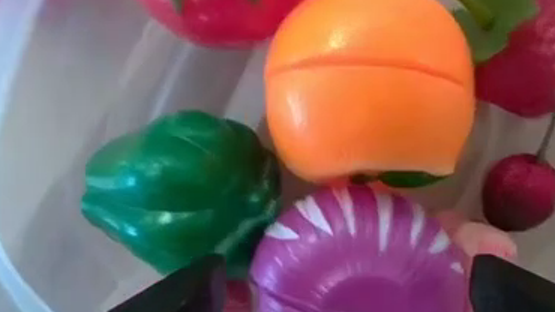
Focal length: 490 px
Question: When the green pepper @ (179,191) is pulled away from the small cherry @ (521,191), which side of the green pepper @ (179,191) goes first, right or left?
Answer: left

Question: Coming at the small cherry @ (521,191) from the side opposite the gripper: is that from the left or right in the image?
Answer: right

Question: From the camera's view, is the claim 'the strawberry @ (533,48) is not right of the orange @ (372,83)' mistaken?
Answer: yes

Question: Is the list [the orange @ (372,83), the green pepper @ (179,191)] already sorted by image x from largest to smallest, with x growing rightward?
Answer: yes

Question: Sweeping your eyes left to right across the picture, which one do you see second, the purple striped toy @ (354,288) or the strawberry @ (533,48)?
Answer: the strawberry

